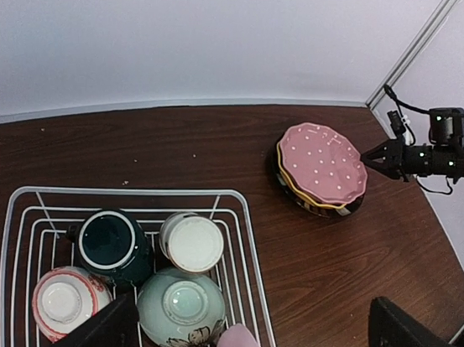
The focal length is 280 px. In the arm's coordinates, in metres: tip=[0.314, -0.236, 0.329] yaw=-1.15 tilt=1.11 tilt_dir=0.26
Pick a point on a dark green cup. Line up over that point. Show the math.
Dark green cup: at (114, 249)
Where the gripper would land: (184, 341)
Error right in the image ≈ -0.092 m
Error up in the image ≈ 0.086 m
Image right, in the arm's axes = (cos(yaw), sin(yaw)) = (cos(-1.15), sin(-1.15)) = (0.408, -0.913)
Image up, in the arm's axes = (-sin(yaw), cos(yaw)) = (0.913, 0.408)
Move = error right · image right + error up · image up = -0.092 · (0.408, -0.913) + 0.086 · (0.913, 0.408) = (0.041, 0.119) m
New position = tip + move = (0.314, -0.236) + (0.041, 0.119) = (0.355, -0.117) m
Length of the move = √(0.041² + 0.119²) = 0.126 m
Lined up before the move (within 0.02 m)? 0.126 ≥ 0.02, so no
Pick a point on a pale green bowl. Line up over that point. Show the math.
Pale green bowl: at (181, 308)
Where the gripper would land: (184, 341)
Error right in the image ≈ -0.008 m
Error up in the image ≈ 0.038 m
Image right, in the arm's axes = (cos(yaw), sin(yaw)) = (cos(-1.15), sin(-1.15)) = (0.408, -0.913)
Image up, in the arm's axes = (-sin(yaw), cos(yaw)) = (0.913, 0.408)
Move = error right · image right + error up · image up = -0.008 · (0.408, -0.913) + 0.038 · (0.913, 0.408) = (0.031, 0.023) m
New position = tip + move = (0.314, -0.236) + (0.031, 0.023) = (0.345, -0.213) m
Length of the move = √(0.031² + 0.023²) = 0.039 m
Lined up before the move (within 0.02 m)? 0.039 ≥ 0.02, so no
